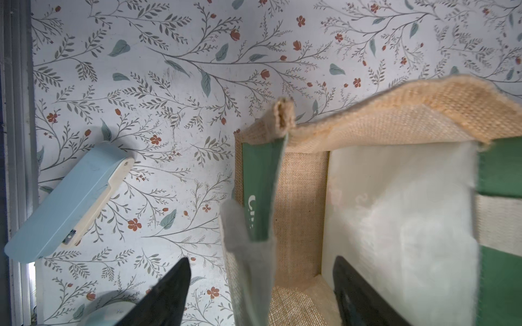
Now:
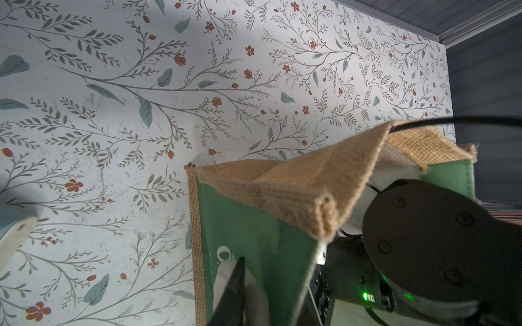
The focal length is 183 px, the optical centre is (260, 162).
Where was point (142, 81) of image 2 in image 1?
[204, 56]
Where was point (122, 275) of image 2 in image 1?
[185, 212]
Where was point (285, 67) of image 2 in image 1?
[337, 36]
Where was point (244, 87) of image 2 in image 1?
[292, 59]
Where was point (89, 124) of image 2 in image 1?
[165, 93]
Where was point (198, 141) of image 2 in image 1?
[247, 111]
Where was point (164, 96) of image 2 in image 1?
[220, 69]
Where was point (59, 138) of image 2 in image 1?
[147, 103]
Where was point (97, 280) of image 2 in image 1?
[169, 212]
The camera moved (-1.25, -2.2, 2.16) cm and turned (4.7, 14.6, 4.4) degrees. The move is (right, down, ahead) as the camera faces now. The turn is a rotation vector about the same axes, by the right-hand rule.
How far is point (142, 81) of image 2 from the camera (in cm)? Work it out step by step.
Match in image 1: (204, 56)
Lens distortion: small, but non-square pixels can throw off triangulation
Estimated depth ≈ 24.9 cm
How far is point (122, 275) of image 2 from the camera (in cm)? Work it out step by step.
Match in image 1: (185, 212)
Lens distortion: small, but non-square pixels can throw off triangulation
Estimated depth ≈ 22.8 cm
